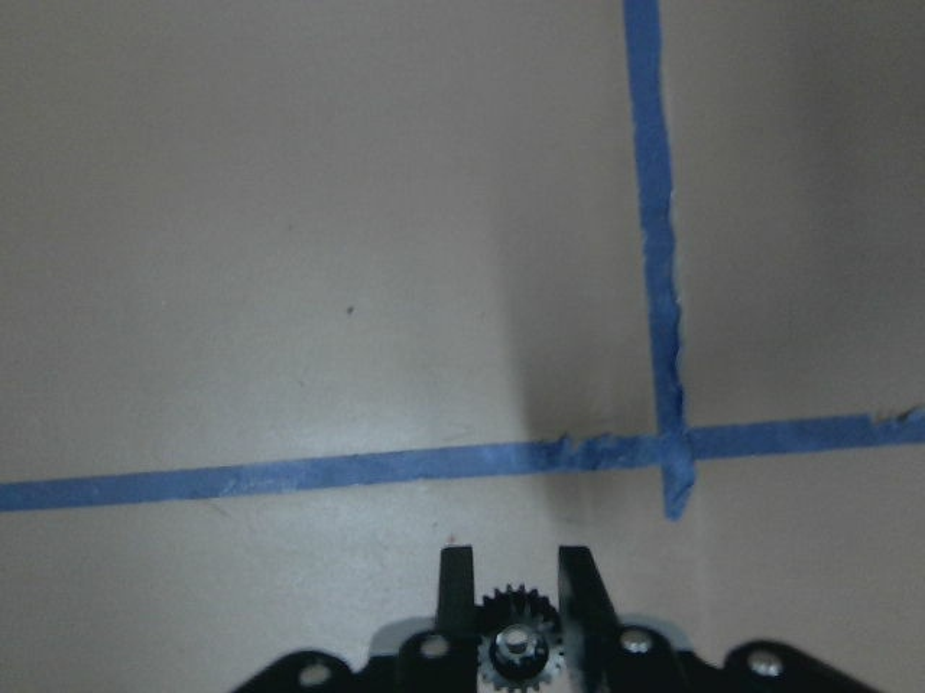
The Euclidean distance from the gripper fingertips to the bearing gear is 17 millimeters.
